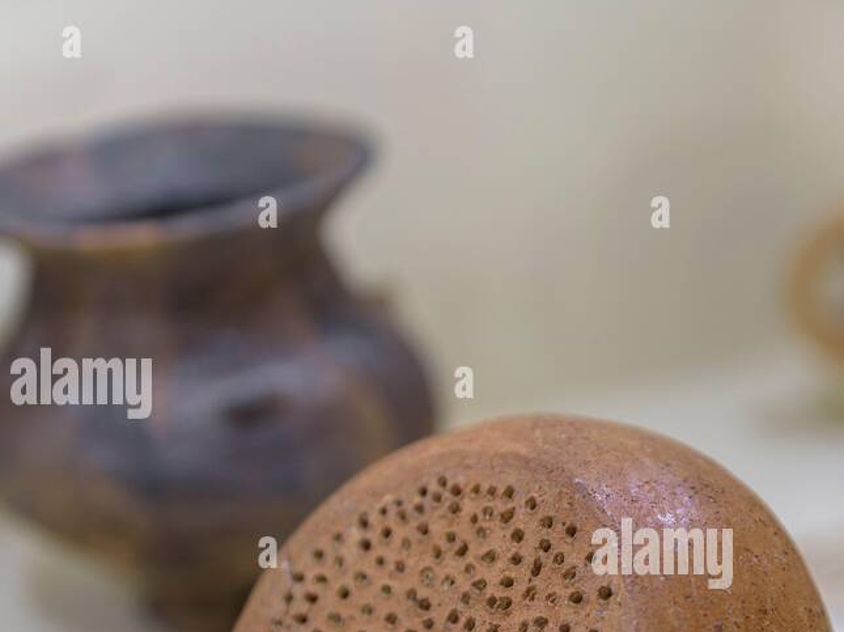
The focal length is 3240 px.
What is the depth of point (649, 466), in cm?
58.4
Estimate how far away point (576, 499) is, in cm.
57.9
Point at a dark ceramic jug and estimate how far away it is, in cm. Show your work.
Location: (178, 348)
Opposite edges: (127, 128), (234, 618)
Size in pixels = sqrt((234 - 127)^2 + (618 - 128)^2) = 502 px
True size ≈ 11.4 cm
Distance = focal length * true size / size in pixels = 3240 * 11.4 / 502 = 73.6 cm
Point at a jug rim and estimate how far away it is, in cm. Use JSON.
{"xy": [161, 179], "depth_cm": 78.6}
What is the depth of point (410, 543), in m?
0.59
